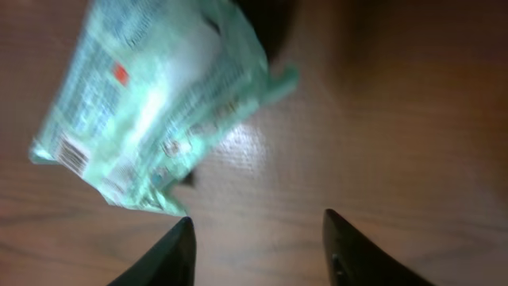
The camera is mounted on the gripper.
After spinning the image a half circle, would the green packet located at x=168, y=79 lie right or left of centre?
right
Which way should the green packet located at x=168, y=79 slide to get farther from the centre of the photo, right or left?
left
